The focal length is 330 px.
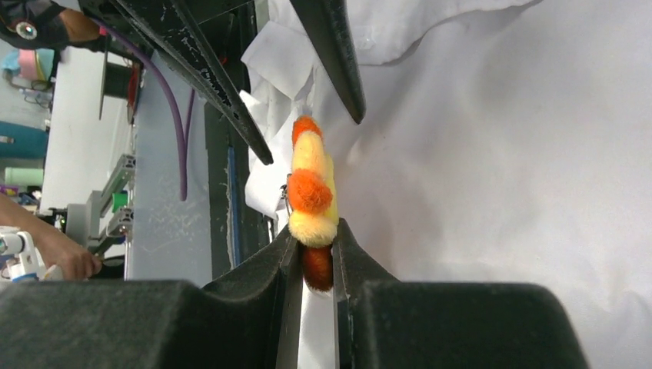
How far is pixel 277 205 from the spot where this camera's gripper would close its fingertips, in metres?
0.115

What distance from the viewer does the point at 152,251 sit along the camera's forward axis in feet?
1.787

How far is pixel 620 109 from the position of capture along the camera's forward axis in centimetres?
12.2

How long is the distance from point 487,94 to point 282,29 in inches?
7.67

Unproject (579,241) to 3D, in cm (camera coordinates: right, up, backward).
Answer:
(9.5, -2.3, -12.6)

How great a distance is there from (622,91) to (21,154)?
285.2cm

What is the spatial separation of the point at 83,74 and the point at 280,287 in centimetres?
304.5

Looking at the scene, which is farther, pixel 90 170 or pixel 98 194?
pixel 90 170

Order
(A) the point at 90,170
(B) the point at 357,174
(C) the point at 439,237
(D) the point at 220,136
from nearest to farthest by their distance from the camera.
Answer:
(C) the point at 439,237, (B) the point at 357,174, (D) the point at 220,136, (A) the point at 90,170

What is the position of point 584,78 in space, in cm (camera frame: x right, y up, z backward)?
(10.0, 4.1, -13.1)

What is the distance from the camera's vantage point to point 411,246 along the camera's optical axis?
0.180 metres

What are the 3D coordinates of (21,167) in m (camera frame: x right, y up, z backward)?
(-1.985, 0.096, -2.106)

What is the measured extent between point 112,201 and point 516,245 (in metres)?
0.903

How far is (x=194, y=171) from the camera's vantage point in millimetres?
440

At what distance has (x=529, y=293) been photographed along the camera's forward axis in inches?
1.28

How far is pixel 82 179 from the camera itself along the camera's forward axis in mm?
2141

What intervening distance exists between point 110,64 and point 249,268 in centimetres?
87.3

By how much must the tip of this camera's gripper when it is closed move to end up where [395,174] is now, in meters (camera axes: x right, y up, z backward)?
(0.043, 0.024, -0.045)

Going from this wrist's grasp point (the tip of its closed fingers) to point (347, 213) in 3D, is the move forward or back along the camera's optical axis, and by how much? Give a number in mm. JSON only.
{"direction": "forward", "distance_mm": 66}

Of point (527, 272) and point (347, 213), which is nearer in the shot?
point (527, 272)

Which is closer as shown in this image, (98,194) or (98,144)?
(98,194)

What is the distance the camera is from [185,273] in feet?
1.386

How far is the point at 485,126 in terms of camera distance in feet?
0.521

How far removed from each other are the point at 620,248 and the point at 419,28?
14.0cm

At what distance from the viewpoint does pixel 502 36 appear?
0.515 ft

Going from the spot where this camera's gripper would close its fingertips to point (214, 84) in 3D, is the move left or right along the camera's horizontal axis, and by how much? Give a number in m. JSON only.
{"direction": "left", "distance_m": 0.038}

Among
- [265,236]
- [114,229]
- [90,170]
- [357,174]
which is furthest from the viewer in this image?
[90,170]
